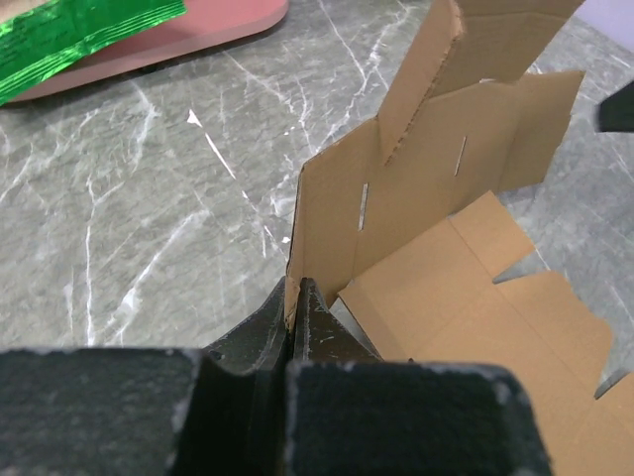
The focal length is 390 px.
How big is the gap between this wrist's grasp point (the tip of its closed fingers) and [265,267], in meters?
0.151

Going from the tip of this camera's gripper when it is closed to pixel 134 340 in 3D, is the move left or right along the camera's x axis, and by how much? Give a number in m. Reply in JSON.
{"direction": "left", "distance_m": 0.115}

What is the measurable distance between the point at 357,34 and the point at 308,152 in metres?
0.221

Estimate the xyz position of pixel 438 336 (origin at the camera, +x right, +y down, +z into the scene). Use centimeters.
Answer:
(8.3, 6.5, 26.1)

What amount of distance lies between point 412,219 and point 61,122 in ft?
1.065

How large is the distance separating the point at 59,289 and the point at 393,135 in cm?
24.9

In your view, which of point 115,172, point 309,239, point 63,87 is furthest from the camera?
point 63,87

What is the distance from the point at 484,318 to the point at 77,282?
11.48 inches

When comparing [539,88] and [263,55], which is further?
[263,55]

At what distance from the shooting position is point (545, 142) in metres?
0.315

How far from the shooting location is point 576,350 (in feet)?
0.914

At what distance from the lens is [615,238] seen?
0.353 metres

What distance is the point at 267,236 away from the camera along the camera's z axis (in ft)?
1.023

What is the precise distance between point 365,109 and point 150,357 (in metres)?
0.409

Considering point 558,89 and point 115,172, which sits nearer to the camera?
point 558,89

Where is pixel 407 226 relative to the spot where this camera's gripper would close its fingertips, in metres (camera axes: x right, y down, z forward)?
(0.067, -0.027, 0.110)

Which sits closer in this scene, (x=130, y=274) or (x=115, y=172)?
(x=130, y=274)

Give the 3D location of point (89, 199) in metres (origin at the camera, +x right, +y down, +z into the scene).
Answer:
(-0.183, -0.033, 0.311)

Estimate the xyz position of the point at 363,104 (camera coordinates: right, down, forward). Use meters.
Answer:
(0.051, -0.145, 0.413)

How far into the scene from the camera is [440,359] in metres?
0.257

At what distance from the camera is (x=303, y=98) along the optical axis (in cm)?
40.7

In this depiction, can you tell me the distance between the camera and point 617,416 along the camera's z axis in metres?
0.259

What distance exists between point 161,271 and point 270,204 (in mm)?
102

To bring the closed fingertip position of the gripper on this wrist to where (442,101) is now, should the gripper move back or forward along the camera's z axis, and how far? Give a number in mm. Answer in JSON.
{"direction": "forward", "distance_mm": 60}

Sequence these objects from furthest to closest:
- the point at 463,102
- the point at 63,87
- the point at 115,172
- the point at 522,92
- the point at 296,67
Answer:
the point at 296,67, the point at 63,87, the point at 115,172, the point at 522,92, the point at 463,102

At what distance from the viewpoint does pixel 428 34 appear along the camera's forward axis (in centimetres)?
14.5

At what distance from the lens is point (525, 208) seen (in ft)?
1.180
